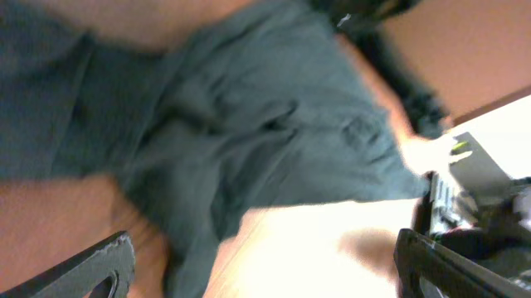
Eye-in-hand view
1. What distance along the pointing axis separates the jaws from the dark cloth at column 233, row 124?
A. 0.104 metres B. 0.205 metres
B
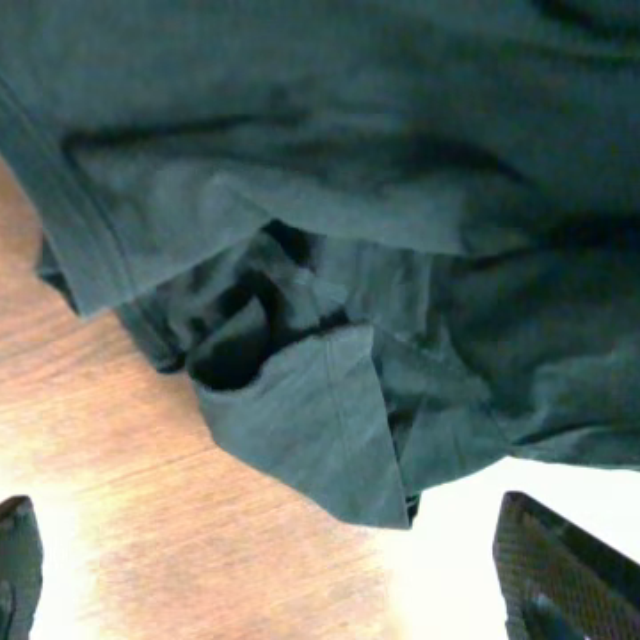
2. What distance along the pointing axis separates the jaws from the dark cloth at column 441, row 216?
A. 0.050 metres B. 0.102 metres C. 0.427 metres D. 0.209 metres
D
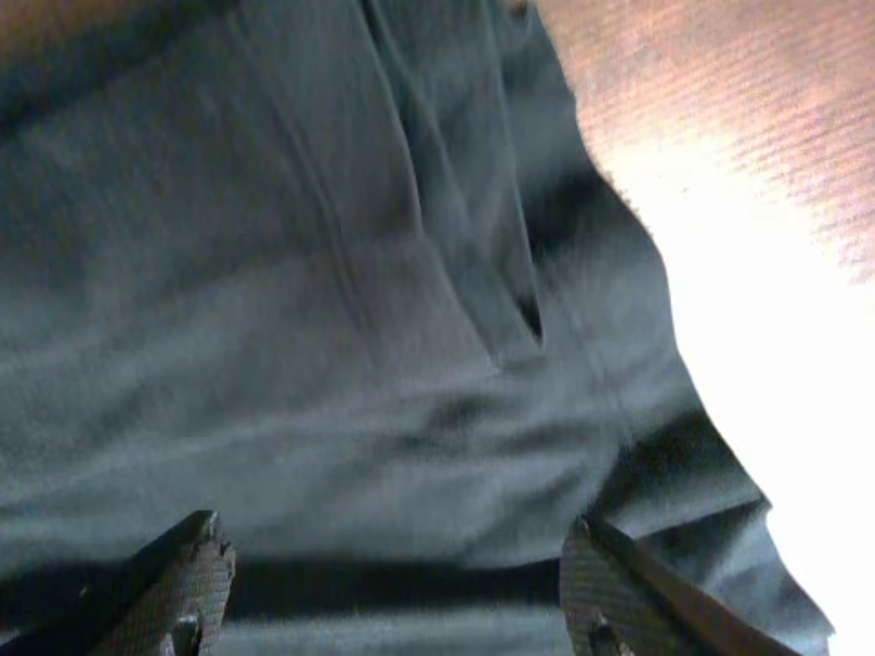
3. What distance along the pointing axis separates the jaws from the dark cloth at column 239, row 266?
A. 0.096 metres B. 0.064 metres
B
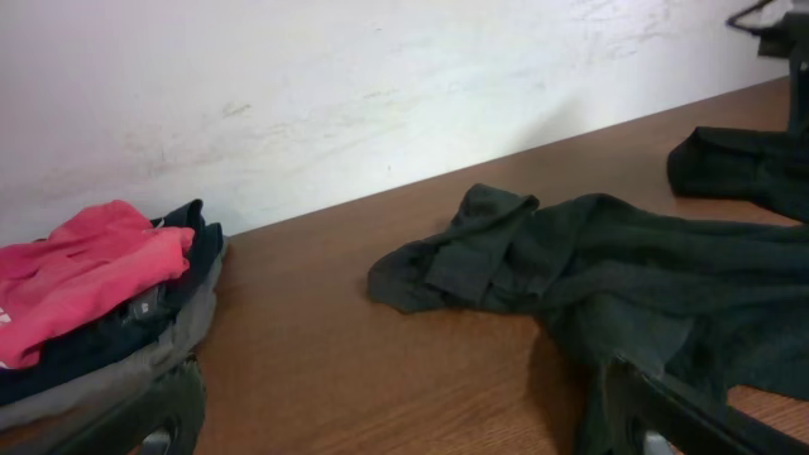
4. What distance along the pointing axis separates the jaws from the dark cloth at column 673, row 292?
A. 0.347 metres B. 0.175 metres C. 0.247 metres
B
